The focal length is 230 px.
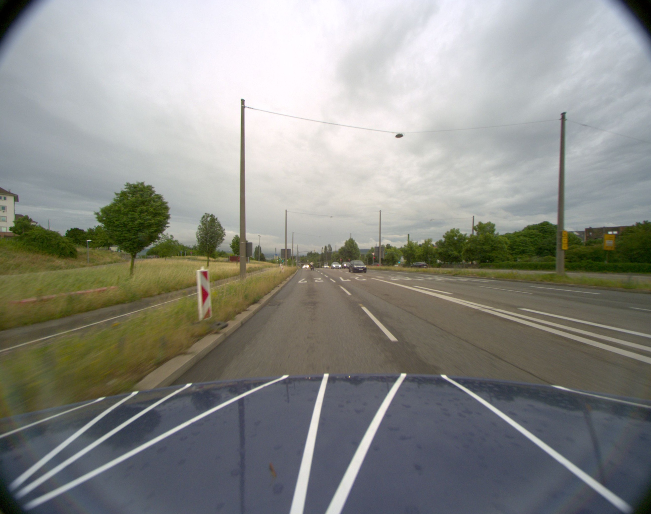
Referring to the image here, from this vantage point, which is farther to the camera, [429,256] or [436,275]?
[429,256]

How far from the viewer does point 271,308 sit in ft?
26.4

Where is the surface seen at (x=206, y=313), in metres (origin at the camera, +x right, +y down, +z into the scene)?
(-2.57, 1.15, 4.87)

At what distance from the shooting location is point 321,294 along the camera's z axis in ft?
35.8

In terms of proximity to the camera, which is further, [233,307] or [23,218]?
[23,218]

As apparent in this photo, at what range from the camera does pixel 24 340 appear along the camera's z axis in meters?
6.15

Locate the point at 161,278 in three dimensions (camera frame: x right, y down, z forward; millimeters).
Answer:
(-10539, 1232, 14574)

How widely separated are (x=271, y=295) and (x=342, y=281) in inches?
326

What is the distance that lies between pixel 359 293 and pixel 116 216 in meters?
16.3

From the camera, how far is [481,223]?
154 ft

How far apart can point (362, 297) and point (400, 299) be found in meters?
1.63

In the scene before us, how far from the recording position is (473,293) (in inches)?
422

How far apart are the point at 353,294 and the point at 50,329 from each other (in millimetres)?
10469

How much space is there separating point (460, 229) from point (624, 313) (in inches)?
2187

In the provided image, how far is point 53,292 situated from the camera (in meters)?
9.91

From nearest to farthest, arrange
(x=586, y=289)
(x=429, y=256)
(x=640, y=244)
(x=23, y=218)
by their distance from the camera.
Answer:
(x=586, y=289) < (x=640, y=244) < (x=429, y=256) < (x=23, y=218)

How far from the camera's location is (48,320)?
24.4ft

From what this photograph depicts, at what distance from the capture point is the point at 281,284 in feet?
46.8

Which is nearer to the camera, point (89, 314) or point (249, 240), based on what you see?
point (89, 314)

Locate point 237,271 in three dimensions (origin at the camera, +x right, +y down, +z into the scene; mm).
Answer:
(-10693, 1469, 27336)

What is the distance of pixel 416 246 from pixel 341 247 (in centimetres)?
2473

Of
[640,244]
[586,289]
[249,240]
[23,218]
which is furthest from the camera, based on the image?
[23,218]

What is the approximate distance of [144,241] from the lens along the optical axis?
53.6ft
